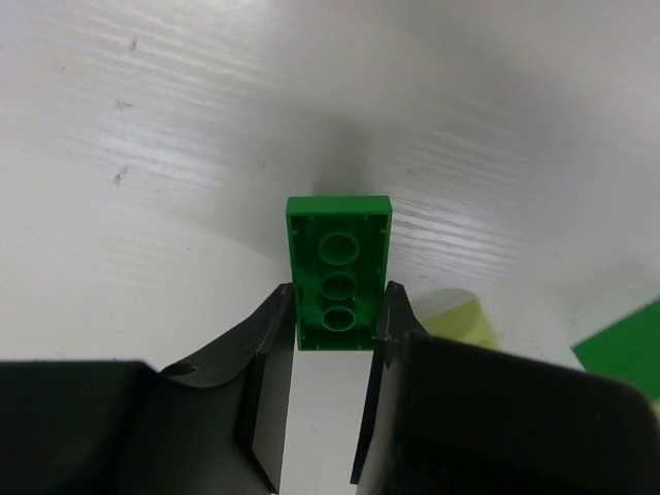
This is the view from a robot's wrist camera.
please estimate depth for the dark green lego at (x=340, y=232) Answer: Approx. 126 millimeters.
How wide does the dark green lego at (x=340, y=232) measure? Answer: Approx. 31 millimeters.
